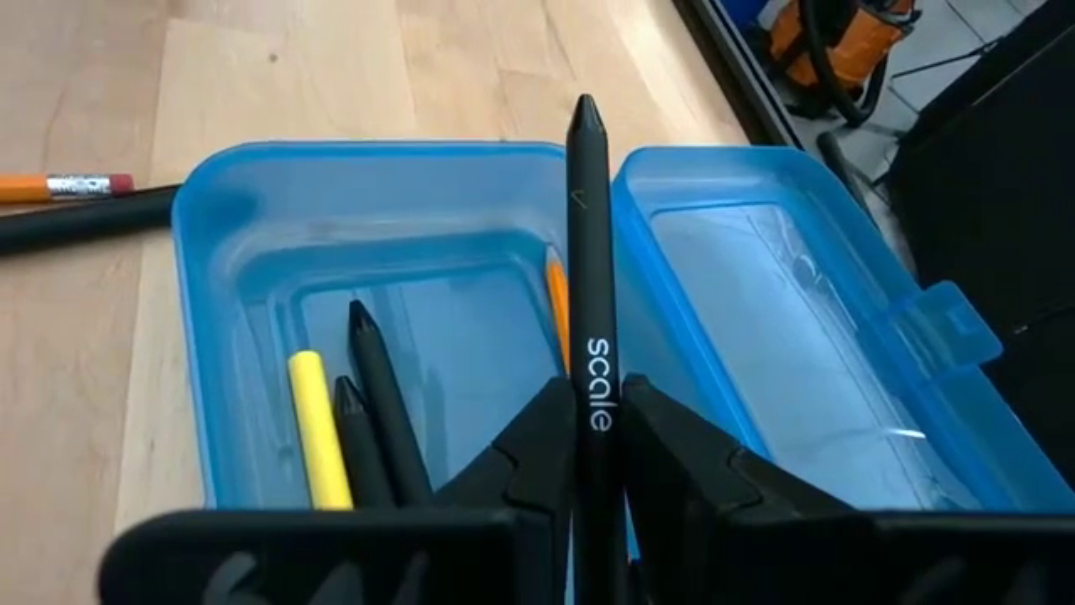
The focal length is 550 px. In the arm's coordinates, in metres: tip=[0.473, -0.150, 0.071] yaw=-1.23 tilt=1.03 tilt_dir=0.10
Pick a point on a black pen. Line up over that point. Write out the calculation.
Black pen: pixel (592, 279)
Where the gripper would land: (591, 399)
Gap right in the picture ≈ -0.007 m
Gap up in the picture ≈ 0.017 m
Picture right, in the arm's axes = (cos(yaw), sin(yaw)) = (cos(-1.23), sin(-1.23)) = (0.334, -0.942)
Picture up, in the arm's axes = (-sin(yaw), cos(yaw)) = (0.942, 0.334)
Move = gap right · picture right + gap up · picture up = -0.007 · (0.334, -0.942) + 0.017 · (0.942, 0.334) = (0.014, 0.012) m
Goal = tip + move = (0.473, -0.150) + (0.014, 0.012) = (0.487, -0.138) m
Distance to move = √(0.014² + 0.012²) = 0.018 m
Lined up before moving (within 0.02 m)? 0.018 < 0.02, so yes
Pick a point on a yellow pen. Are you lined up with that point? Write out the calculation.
Yellow pen: pixel (330, 489)
Where the gripper would land: (591, 399)
Gap right in the picture ≈ -0.045 m
Gap up in the picture ≈ -0.004 m
Picture right, in the arm's axes = (cos(yaw), sin(yaw)) = (cos(-1.23), sin(-1.23)) = (0.334, -0.942)
Picture up, in the arm's axes = (-sin(yaw), cos(yaw)) = (0.942, 0.334)
Move = gap right · picture right + gap up · picture up = -0.045 · (0.334, -0.942) + (-0.004) · (0.942, 0.334) = (-0.019, 0.041) m
Goal = tip + move = (0.473, -0.150) + (-0.019, 0.041) = (0.454, -0.109) m
Distance to move = √((-0.019)² + 0.041²) = 0.045 m
Lined up (within 0.02 m)? 0.045 ≥ 0.02, so no
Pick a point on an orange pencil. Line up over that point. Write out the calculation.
Orange pencil: pixel (555, 268)
Where the gripper would land: (591, 399)
Gap right in the picture ≈ 0.019 m (measured in the arm's xy plane; from this camera angle, the point appears left of the landing spot)
Gap up in the picture ≈ 0.088 m
Picture right, in the arm's axes = (cos(yaw), sin(yaw)) = (cos(-1.23), sin(-1.23)) = (0.334, -0.942)
Picture up, in the arm's axes = (-sin(yaw), cos(yaw)) = (0.942, 0.334)
Move = gap right · picture right + gap up · picture up = 0.019 · (0.334, -0.942) + 0.088 · (0.942, 0.334) = (0.089, 0.011) m
Goal = tip + move = (0.473, -0.150) + (0.089, 0.011) = (0.562, -0.139) m
Distance to move = √(0.089² + 0.011²) = 0.090 m
Lined up before moving (within 0.02 m)? 0.090 ≥ 0.02, so no
